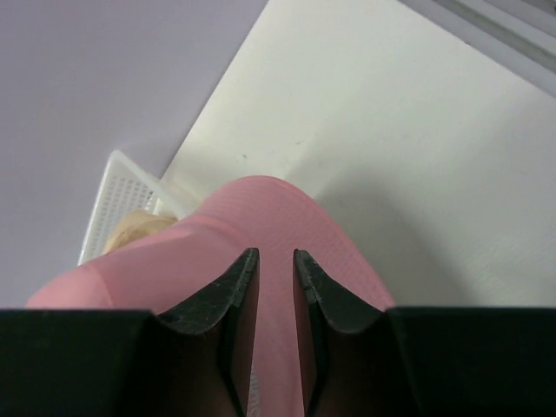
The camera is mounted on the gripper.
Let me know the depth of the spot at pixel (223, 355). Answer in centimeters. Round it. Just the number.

6

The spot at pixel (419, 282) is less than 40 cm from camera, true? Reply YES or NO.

YES

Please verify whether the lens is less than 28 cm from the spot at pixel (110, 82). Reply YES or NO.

NO

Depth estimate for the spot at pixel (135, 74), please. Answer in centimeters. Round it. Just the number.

52

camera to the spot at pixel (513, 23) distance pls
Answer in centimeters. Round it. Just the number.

27

